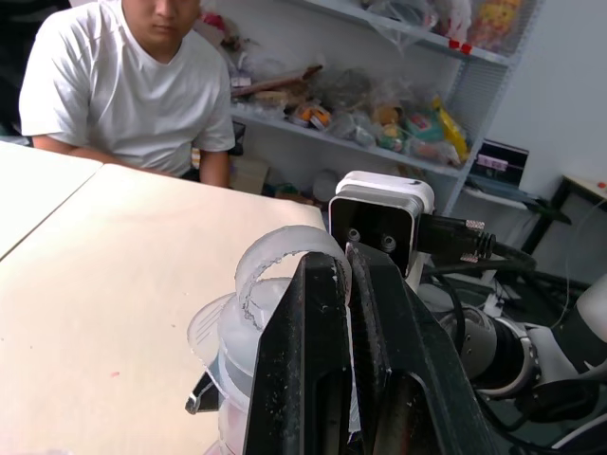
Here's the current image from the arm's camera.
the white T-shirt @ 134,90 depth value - 0.857 m
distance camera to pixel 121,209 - 0.509 m
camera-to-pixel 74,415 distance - 0.260 m
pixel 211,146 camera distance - 1.080 m
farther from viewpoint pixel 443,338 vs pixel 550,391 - pixel 550,391
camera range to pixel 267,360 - 0.063 m
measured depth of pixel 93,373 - 0.291 m
